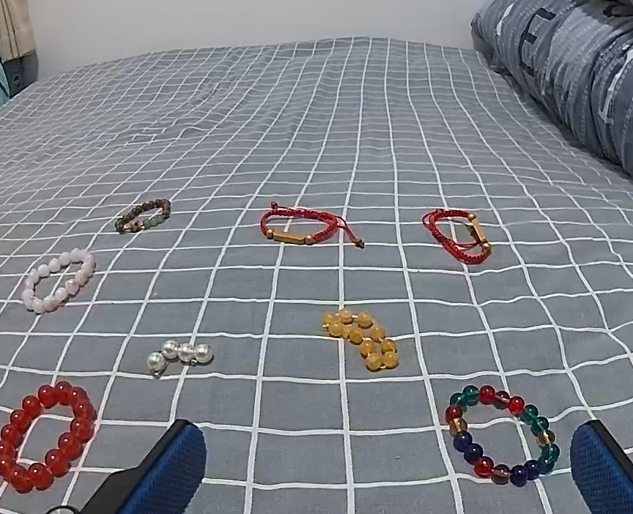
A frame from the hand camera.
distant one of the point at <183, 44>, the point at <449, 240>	The point at <183, 44>.
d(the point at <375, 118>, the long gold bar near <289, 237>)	45 centimetres.
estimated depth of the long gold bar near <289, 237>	39 centimetres.
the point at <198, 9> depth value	116 centimetres.
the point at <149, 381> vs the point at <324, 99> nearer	The point at <149, 381>.
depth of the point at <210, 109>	85 centimetres.
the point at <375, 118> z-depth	76 centimetres.
